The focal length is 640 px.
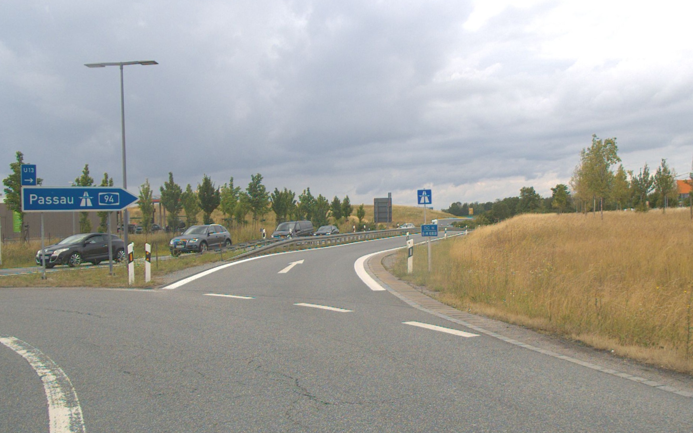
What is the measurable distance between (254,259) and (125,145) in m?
6.90

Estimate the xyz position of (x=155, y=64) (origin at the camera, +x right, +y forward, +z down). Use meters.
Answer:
(-6.83, 22.95, -5.16)

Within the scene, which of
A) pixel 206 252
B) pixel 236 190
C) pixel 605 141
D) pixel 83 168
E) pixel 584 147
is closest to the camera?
pixel 206 252

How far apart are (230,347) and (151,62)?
56.4 feet

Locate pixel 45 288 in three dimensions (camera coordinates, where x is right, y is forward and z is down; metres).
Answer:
(-8.13, 17.37, 1.85)

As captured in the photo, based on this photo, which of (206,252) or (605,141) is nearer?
(206,252)

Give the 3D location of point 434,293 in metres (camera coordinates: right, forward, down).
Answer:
(1.85, 13.41, 1.53)

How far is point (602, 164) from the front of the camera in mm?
49427

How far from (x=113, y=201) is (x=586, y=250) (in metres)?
14.7

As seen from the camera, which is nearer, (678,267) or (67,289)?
(678,267)

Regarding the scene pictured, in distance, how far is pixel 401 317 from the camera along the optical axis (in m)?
10.0

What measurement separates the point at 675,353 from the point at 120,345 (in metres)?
6.48

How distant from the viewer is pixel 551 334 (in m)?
8.37

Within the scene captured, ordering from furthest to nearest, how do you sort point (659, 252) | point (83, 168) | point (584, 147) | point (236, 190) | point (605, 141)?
1. point (236, 190)
2. point (584, 147)
3. point (83, 168)
4. point (605, 141)
5. point (659, 252)

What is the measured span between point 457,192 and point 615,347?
11640 millimetres

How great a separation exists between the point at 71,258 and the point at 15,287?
8950 mm

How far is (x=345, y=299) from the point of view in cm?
1253

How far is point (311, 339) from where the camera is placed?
830cm

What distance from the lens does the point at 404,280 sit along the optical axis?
54.4 ft

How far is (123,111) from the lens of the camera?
22752 mm

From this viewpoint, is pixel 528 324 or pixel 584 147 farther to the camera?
pixel 584 147

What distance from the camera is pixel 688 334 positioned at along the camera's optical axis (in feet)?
24.8

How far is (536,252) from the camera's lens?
67.4 feet
